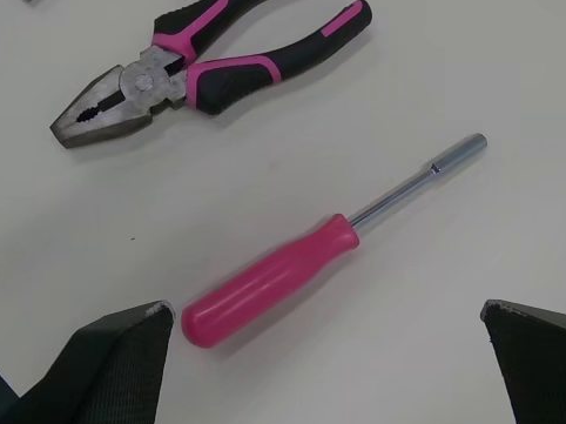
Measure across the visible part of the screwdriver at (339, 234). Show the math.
True size: about 17.1 cm
Edges: (185, 336), (485, 138)
Apparent size = sqrt((485 - 185)^2 + (336 - 138)^2) = 359 px
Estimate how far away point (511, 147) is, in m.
0.232
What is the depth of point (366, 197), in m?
0.221
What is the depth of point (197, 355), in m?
0.205
